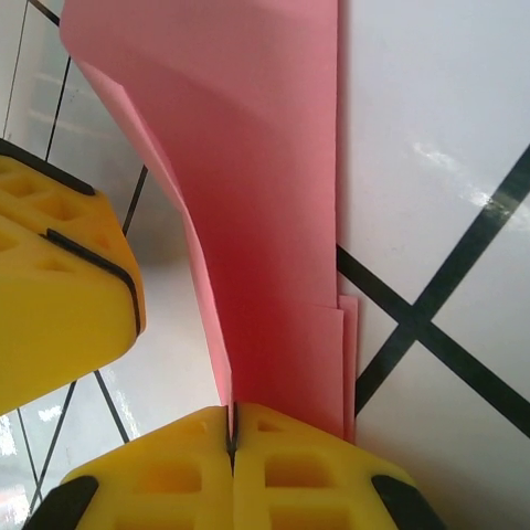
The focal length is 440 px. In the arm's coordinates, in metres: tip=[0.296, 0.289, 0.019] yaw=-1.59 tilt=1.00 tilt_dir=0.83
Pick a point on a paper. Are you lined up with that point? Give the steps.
Paper: pixel (268, 199)
Spot straight below the gripper: (264, 423)
Gap right in the picture ≈ 0.011 m
Gap up in the picture ≈ 0.048 m
Picture right, in the arm's axes = (cos(yaw), sin(yaw)) = (cos(-1.59), sin(-1.59)) = (-0.019, -1.000)
Picture up, in the arm's axes = (-sin(yaw), cos(yaw)) = (1.000, -0.019)
Move = gap right × picture right + gap up × picture up = 0.011 × (-0.019, -1.000) + 0.048 × (1.000, -0.019) = (0.048, -0.012) m
Target = tip + move = (0.296, 0.289) + (0.048, -0.012) = (0.344, 0.277) m
Length of the move = √(0.048² + (-0.012)²) = 0.049 m
Lined up (within 0.02 m)? 0.049 ≥ 0.02, so no
